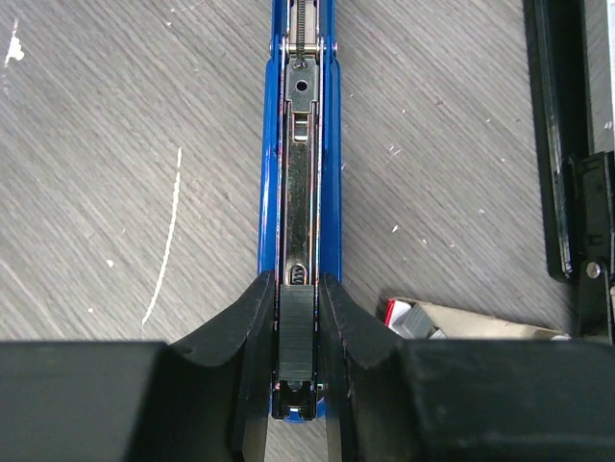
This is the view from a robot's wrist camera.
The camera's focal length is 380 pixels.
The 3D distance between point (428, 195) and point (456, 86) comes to 0.049 metres.
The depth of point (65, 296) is 0.172 metres.
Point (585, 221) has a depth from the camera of 0.144 metres.
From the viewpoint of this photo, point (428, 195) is 0.161 metres away.
